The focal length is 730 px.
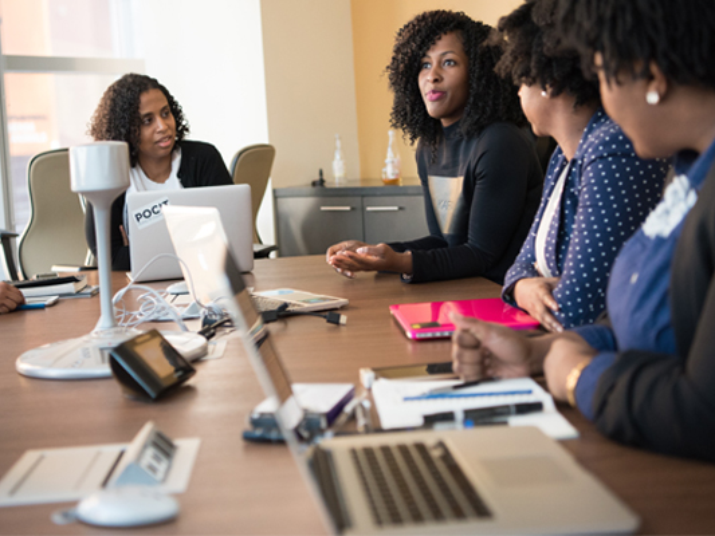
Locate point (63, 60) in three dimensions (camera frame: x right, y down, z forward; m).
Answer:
(-1.91, -1.35, 4.77)

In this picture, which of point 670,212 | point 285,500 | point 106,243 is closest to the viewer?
point 285,500

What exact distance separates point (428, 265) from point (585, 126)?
0.56 metres

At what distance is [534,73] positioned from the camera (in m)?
1.59

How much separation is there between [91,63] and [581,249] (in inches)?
171

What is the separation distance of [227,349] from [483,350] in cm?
55

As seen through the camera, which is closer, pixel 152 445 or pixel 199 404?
pixel 152 445

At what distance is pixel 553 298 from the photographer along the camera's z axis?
1481 millimetres

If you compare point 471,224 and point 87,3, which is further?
point 87,3

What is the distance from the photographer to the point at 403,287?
1943mm

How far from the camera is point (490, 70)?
2.32 meters

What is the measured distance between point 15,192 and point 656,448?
4.61 meters

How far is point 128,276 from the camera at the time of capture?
236cm

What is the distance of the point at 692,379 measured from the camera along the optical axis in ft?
2.55

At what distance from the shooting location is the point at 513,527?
25.0 inches

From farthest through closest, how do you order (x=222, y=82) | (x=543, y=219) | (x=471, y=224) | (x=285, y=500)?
(x=222, y=82), (x=471, y=224), (x=543, y=219), (x=285, y=500)

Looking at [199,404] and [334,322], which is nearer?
[199,404]

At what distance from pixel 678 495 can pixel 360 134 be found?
14.1 feet

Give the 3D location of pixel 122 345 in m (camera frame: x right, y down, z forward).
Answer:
(-0.36, 0.12, 1.13)

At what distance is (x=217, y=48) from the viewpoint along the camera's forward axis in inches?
178

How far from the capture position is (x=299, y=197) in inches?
170

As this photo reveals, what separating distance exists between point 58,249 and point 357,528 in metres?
3.33

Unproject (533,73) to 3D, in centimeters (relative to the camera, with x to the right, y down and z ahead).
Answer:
(39, -43, 159)
